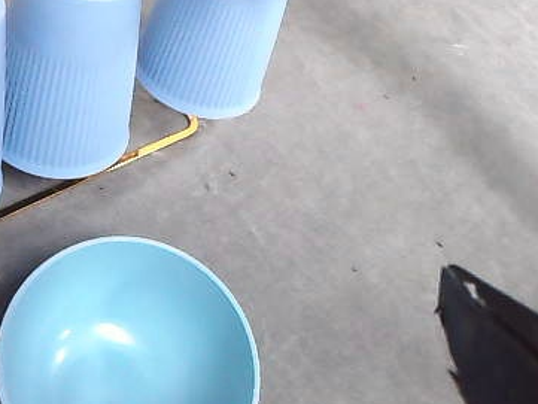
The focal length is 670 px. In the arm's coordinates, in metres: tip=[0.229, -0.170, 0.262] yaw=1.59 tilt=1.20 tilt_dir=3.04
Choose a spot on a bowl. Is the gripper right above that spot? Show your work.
Bowl: pixel (125, 357)
Going straight down, the gripper lands: below the image
Gap right in the image: about 0.019 m
Gap up in the image: about 0.106 m
Image right, in the arm's axes = (cos(yaw), sin(yaw)) = (cos(1.59), sin(1.59)) = (-0.019, 1.000)
Image up, in the arm's axes = (-sin(yaw), cos(yaw)) = (-1.000, -0.019)
Move = gap right * image right + gap up * image up = 0.019 * (-0.019, 1.000) + 0.106 * (-1.000, -0.019) = (-0.106, 0.017) m
Goal = tip + move = (0.229, -0.170) + (-0.106, 0.017) = (0.123, -0.153) m
Length of the move = sqrt((-0.106)^2 + 0.017^2) = 0.107 m
Lined up (within 0.02 m)? 0.107 >= 0.02, so no
